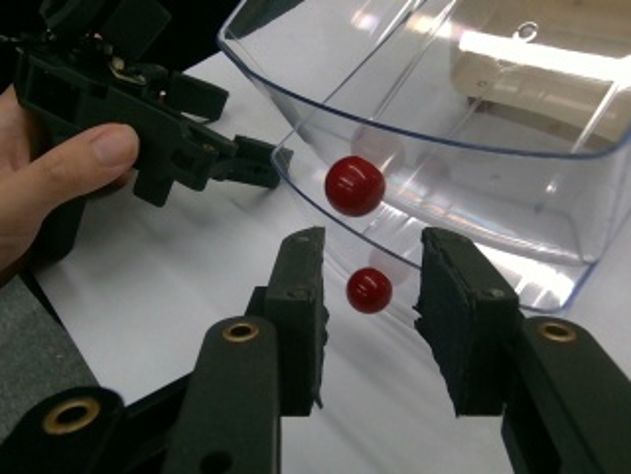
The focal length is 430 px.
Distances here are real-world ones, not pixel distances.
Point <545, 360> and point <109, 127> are 0.185 m apart.
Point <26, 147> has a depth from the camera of 0.207 m.
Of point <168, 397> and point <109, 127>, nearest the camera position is point <168, 397>.
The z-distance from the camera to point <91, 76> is 0.192 m.
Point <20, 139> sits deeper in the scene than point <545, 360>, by 0.144 m.
